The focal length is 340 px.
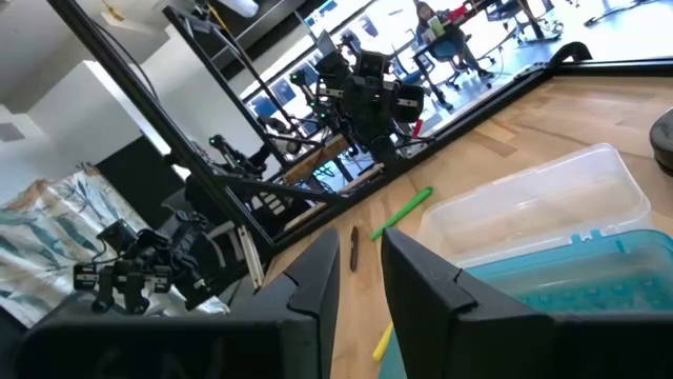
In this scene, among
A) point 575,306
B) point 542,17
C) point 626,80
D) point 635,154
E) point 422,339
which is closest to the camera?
point 422,339

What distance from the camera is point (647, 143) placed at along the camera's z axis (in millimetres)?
365

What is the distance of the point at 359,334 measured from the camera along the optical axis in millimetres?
401

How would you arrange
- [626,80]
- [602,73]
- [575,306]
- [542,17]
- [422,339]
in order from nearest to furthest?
[422,339] → [575,306] → [626,80] → [602,73] → [542,17]

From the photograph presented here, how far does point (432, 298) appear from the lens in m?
0.07

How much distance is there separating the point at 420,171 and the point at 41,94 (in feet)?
12.03

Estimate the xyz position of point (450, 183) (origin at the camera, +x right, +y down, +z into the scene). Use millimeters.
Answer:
(194, -11, 576)

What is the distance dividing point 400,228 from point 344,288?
13.3 centimetres

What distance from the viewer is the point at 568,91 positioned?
58.3cm

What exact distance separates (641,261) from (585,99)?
36.8 cm

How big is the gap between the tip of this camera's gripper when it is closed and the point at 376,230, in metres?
0.50

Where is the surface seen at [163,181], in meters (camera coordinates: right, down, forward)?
(-1.489, -0.073, 2.965)

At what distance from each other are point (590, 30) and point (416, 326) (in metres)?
4.27

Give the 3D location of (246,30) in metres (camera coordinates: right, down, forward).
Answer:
(-0.896, -1.619, 3.454)

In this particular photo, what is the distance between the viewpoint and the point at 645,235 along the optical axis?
0.801 ft

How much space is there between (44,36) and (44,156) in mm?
990

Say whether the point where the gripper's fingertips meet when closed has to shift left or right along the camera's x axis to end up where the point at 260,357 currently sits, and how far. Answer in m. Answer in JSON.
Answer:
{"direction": "left", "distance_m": 0.018}

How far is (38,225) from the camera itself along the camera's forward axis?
7.371ft

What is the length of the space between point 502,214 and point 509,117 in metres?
0.32

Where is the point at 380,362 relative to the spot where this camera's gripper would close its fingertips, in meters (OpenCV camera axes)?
(0.035, 0.154, 0.233)

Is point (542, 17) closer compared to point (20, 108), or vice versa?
point (20, 108)

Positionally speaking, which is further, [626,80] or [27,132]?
[27,132]

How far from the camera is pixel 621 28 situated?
280.1cm

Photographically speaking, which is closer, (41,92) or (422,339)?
(422,339)

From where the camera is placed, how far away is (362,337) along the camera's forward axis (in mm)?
392

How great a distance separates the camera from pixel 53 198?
2.32 meters

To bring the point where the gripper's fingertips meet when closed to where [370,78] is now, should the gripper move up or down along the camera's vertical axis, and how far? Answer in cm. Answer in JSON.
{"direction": "up", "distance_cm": 20.9}
